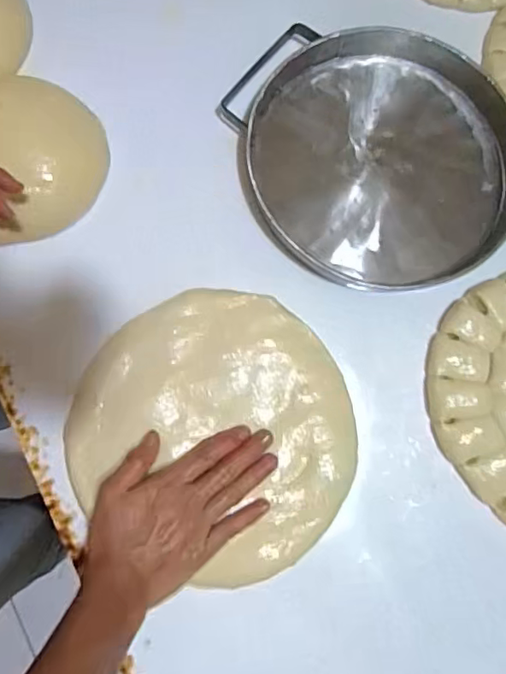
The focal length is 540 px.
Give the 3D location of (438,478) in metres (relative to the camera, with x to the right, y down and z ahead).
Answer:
(0.192, 0.135, 0.604)

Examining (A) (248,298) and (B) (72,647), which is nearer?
(B) (72,647)

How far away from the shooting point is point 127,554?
1.704 ft

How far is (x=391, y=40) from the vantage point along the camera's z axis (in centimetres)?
60.4

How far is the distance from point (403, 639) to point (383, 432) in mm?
185

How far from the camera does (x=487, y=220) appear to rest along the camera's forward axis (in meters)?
0.621

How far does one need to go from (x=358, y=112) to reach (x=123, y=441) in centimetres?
45.9

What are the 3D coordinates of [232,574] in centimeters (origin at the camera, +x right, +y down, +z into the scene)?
(-1.9, 20.7, 56.6)

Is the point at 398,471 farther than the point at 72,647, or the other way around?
the point at 398,471

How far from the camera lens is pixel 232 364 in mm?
579

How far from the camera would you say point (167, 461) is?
0.567 m

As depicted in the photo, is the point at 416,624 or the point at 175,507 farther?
the point at 416,624

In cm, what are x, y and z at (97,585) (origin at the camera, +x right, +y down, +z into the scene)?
(-12.6, 19.0, 49.8)

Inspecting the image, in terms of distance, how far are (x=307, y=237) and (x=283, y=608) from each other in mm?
376

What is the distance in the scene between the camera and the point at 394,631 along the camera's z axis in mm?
601

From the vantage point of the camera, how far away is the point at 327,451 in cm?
57.4

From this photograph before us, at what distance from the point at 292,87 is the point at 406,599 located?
572mm

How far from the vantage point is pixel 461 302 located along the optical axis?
60.5 cm

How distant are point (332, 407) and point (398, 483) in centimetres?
10.9

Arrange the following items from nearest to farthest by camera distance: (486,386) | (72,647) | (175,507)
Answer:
(72,647), (175,507), (486,386)

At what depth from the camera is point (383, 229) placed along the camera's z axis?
626 millimetres

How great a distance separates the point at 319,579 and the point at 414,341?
25.7 cm

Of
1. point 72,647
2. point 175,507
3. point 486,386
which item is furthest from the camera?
point 486,386
